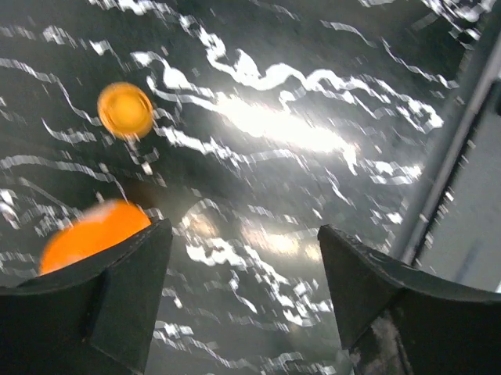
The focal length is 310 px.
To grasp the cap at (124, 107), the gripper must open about 42 mm.
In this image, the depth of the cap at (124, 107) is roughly 251 mm.
